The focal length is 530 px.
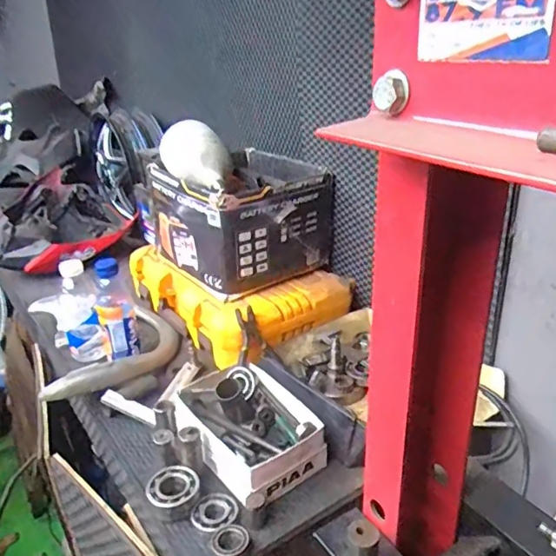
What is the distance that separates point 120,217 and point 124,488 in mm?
941

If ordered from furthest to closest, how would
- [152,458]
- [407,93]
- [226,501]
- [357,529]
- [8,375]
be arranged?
[8,375], [152,458], [226,501], [357,529], [407,93]

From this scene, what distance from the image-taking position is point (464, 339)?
469mm

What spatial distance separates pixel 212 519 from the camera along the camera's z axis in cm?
68.6

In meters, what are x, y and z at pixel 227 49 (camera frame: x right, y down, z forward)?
(-0.111, -0.502, 1.163)

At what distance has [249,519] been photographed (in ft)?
2.292

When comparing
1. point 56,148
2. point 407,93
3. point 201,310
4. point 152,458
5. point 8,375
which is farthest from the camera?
point 8,375

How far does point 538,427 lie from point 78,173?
1.421 meters

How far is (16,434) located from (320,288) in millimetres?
1647

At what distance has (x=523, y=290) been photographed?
0.787 m

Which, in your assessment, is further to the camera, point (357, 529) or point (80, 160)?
point (80, 160)

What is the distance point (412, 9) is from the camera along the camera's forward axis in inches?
12.53

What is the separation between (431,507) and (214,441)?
31.0cm

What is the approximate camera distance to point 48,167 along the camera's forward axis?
156.1 centimetres

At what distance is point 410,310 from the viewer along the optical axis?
398 mm

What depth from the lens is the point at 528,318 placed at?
2.602ft

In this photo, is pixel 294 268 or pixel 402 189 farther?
pixel 294 268

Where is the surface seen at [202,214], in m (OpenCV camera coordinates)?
(-0.130, -0.110, 0.915)

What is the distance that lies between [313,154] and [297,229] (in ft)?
0.555

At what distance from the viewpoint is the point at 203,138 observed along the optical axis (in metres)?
0.967

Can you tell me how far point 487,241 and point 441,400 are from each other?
0.545ft

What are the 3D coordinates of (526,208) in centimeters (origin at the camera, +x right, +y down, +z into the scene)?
(34.6, -9.6, 74.0)

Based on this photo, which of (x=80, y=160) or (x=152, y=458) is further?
(x=80, y=160)
